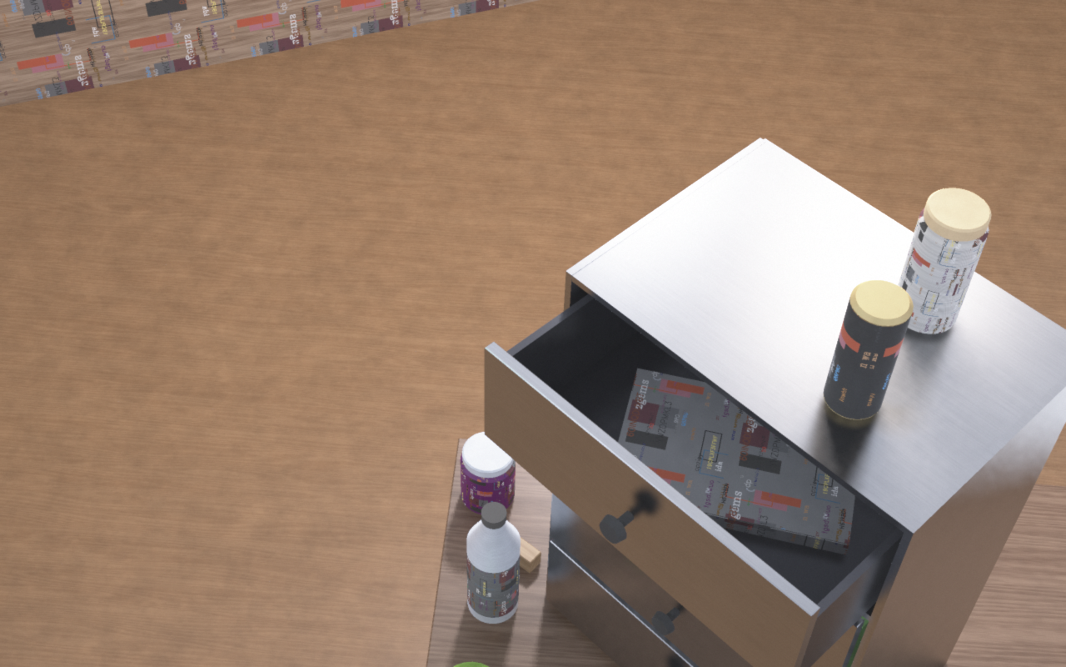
(1) Report the depth value at the can at [867, 348]. Round it.
Solution: 121 centimetres.
(2) What's the camera depth reading for the book at [733, 464]? Round it.
Solution: 140 centimetres.
(3) Where along the depth axis is the jar at [485, 473], counting from the camera? Round it.
Solution: 184 centimetres.
(4) Give me the range from the camera to the surface at [940, 647]. Round it.
Solution: 167 centimetres.
(5) Is the surface at [853, 379] nearer the camera than the surface at [29, 91], or is it the reverse?
Solution: The surface at [853, 379].
(6) From the camera's point of view, which is nearer: the surface at [647, 190] or the surface at [927, 623]?
Solution: The surface at [927, 623].
(7) how about the surface at [277, 599], is it farther than 600 centimetres from the camera
Solution: No.
